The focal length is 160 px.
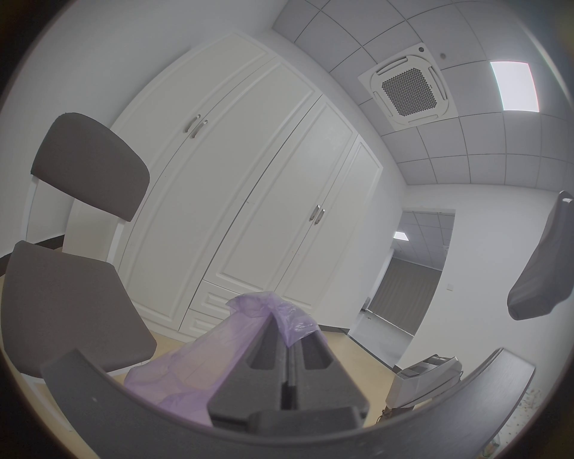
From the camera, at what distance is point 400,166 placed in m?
2.209

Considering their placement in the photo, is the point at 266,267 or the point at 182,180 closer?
the point at 182,180

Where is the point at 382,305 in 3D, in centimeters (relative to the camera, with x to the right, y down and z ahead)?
(390.7, 307.7, 536.0)

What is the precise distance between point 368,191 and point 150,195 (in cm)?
136.6

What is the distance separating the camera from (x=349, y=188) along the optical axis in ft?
3.323

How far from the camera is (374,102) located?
1476 millimetres

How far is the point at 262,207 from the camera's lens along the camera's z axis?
771mm

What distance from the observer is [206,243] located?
0.677 m

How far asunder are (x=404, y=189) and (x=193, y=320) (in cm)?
348.3

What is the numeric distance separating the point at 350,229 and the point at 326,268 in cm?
33.3

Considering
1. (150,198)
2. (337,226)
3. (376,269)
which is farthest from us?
(376,269)

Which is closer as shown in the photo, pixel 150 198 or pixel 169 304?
pixel 150 198

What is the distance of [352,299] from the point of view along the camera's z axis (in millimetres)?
2097

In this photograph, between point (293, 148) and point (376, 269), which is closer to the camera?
point (293, 148)

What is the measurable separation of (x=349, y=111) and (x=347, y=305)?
268.8cm

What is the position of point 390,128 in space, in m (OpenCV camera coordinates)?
(1.471, -1.446, 1.686)

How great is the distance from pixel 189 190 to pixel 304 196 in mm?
592

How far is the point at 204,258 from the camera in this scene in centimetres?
68.1

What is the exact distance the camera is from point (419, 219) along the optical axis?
3.087m

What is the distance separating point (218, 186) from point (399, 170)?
2.961 meters

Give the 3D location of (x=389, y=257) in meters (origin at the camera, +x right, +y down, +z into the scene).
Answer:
(4.439, 1.156, 5.880)

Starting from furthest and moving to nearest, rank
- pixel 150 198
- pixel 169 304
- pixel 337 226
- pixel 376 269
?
pixel 376 269
pixel 337 226
pixel 169 304
pixel 150 198

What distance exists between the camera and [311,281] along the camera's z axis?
981mm
